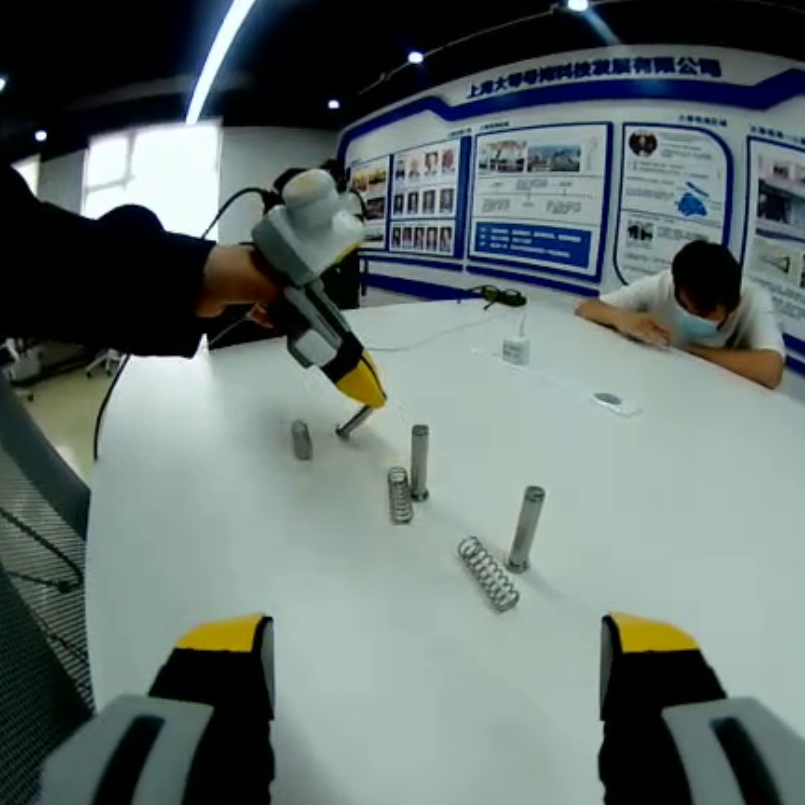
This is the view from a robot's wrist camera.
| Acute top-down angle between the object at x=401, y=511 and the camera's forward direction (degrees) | 2 deg |
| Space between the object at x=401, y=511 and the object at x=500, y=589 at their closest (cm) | 4.6 cm |
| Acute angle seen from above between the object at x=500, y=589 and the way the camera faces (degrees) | 23 deg |
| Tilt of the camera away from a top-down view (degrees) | 66 deg |
